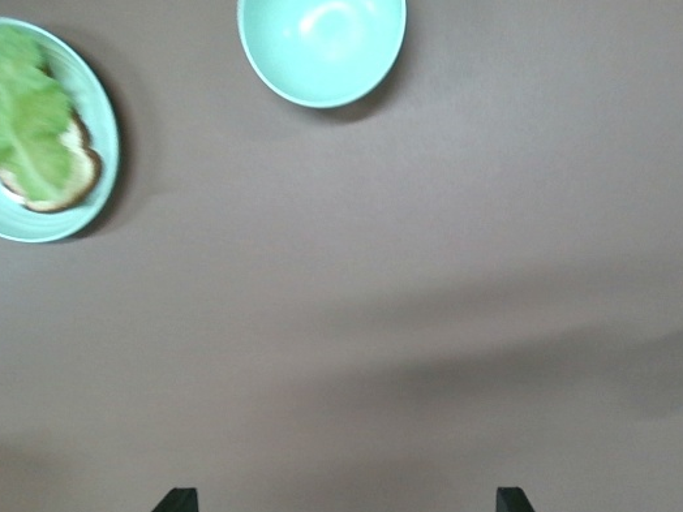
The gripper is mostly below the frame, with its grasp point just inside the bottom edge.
> Is the pale green bowl at (x=322, y=47) on the left or right of the gripper as seen in the photo? Answer in a sentence.
It's left for the pale green bowl at (x=322, y=47).
> In the wrist cam, what up/down offset separates the end effector's pointing axis from the pale green bowl at (x=322, y=47)? Report lengths in millimetres. Answer in a sentence.
It's 266 mm up.
> What is the projected distance from the fingertips to the pale green bowl at (x=322, y=47) along the approach direction? Report lengths in millimetres. Tell me briefly.
302 mm forward.
